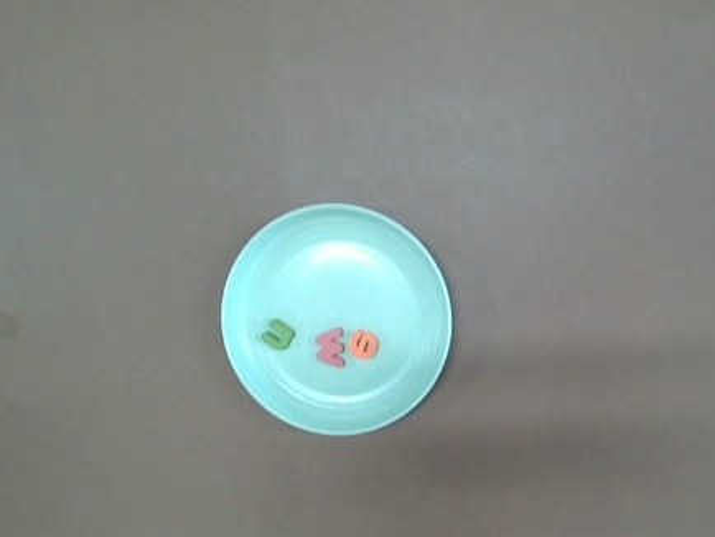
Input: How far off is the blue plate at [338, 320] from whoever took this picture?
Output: 565 millimeters from the camera.
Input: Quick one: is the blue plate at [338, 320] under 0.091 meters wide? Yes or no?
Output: no
